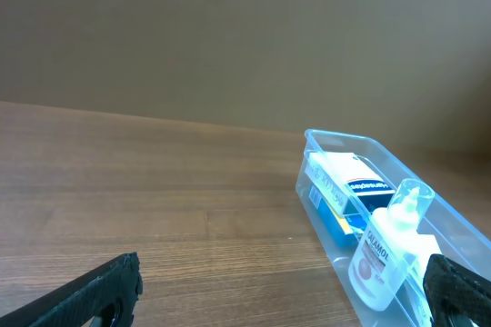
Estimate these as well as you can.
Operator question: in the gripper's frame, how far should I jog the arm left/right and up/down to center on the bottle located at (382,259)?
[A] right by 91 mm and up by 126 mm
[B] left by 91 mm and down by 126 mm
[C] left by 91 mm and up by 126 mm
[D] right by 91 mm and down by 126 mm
[D]

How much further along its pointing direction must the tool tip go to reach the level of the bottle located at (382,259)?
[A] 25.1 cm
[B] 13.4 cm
[B]

